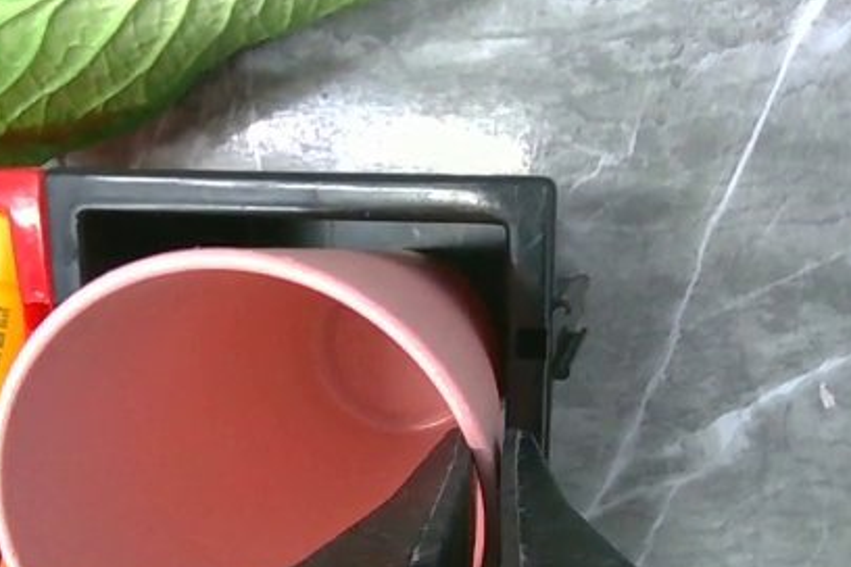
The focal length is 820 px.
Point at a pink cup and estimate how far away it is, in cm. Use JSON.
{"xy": [207, 413], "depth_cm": 18.6}
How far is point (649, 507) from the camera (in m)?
0.261
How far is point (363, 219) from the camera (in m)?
0.180
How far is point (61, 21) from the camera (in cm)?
19.0
